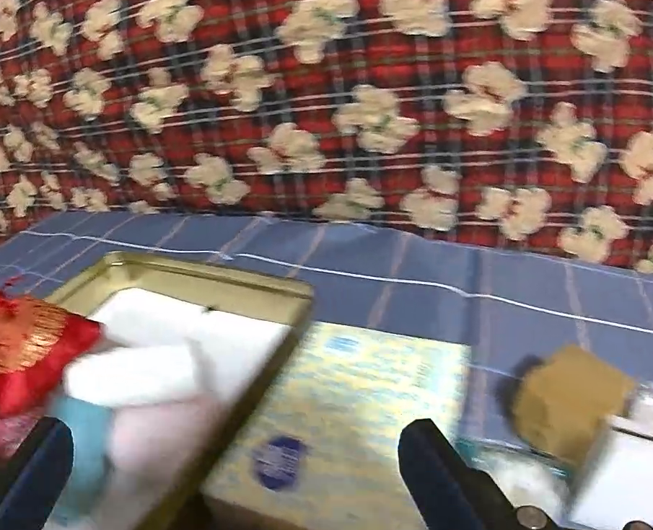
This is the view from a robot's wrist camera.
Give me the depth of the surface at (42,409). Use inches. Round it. The camera is 8 in from the surface at (42,409).
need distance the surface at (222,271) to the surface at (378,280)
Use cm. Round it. Looks like 14 cm.
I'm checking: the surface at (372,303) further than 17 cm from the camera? yep
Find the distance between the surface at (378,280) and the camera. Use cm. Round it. Estimated at 40 cm.
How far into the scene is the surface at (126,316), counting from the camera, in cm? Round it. 34 cm, roughly.
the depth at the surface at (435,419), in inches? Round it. Around 8 in.
